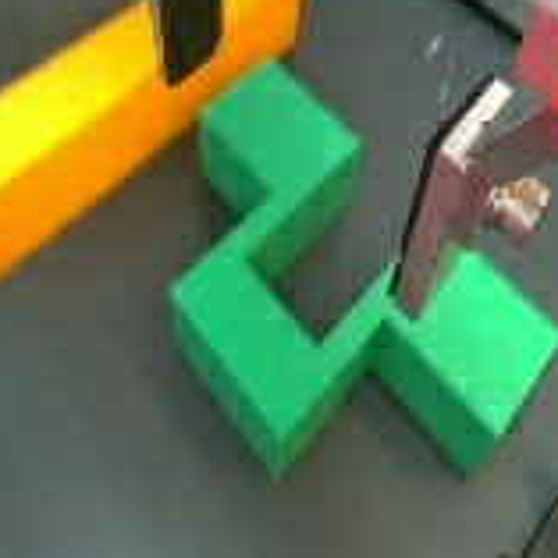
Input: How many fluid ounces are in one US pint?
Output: 16 fluid ounces
Input: Tell me how far into the scene the green zigzag block at (289, 364) sits, measured from the camera. (in millimetres) Roughly is fine. Format: JSON
Output: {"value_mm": 199}
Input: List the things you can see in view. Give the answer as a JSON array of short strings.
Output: ["green zigzag block", "yellow-orange bar", "dark gripper finger", "metallic gripper finger with a screw", "pinkish-red part at the edge", "dark grey surface"]
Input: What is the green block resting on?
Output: A dark grey surface
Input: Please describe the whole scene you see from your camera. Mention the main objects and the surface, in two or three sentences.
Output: A green block with a zigzag shape lies on a dark grey surface, with a long yellow-orange bar at the upper left. Two gripper fingers reach into view, a dark one at the top and a metallic one with a screw beside it on the right. Part of something pinkish-red shows at the upper right edge.
